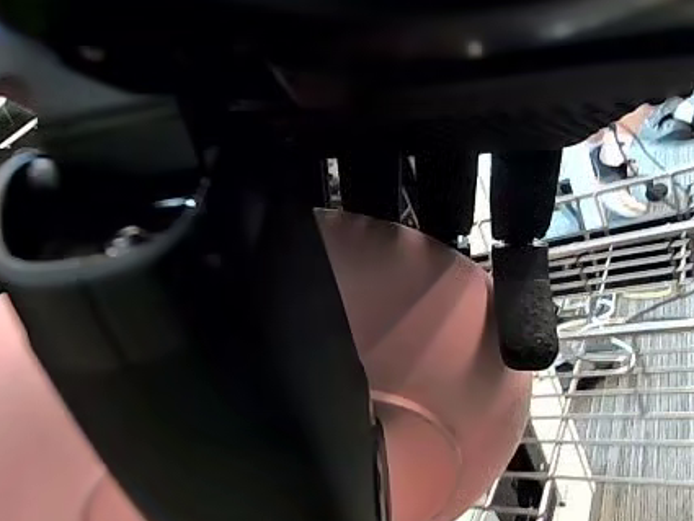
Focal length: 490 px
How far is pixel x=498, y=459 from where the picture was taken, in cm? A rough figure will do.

Approximately 11 cm.

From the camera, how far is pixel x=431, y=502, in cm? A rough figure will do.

Approximately 11 cm.

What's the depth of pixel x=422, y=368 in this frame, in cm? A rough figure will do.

Approximately 10 cm.

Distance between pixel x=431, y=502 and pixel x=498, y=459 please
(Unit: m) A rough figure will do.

Approximately 0.02 m.

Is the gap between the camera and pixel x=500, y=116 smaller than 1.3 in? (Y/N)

N.

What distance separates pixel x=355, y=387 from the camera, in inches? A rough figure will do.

Approximately 3 in.

